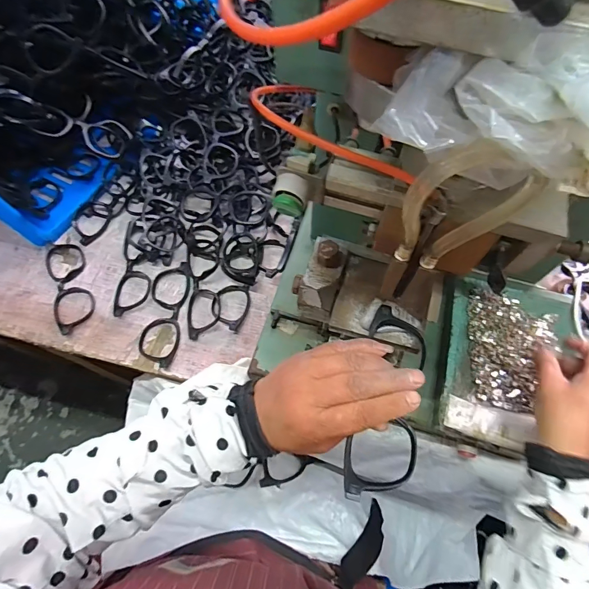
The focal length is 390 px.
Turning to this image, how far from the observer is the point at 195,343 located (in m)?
0.51

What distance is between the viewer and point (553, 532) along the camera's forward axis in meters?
0.30

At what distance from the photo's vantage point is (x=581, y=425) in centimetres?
32.0

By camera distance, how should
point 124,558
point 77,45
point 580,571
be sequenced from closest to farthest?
point 580,571
point 124,558
point 77,45

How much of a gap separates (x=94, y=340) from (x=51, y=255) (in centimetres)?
14.7

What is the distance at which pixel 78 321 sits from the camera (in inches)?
20.29

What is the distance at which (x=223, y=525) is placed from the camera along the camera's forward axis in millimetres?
470

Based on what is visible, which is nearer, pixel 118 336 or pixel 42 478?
pixel 42 478

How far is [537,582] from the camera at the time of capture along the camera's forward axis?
1.001ft

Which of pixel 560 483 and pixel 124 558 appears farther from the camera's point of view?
pixel 124 558

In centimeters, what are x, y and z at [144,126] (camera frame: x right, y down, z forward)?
(-22.6, -25.8, 59.6)

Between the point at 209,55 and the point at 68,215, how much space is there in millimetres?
310

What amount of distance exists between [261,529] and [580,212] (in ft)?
1.58

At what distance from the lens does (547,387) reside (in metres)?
0.35

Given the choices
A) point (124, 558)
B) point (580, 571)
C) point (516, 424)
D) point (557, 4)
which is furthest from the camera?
point (124, 558)

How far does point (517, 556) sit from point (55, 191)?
0.70 meters

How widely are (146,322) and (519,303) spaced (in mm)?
467

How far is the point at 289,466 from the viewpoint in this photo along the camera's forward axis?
0.51 meters

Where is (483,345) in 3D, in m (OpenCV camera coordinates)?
(0.217, 0.056, 0.429)

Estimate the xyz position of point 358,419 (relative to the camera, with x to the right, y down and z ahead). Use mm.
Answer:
(44, 82, 262)

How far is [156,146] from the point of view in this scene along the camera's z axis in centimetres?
60.8

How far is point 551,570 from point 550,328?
24.7 cm
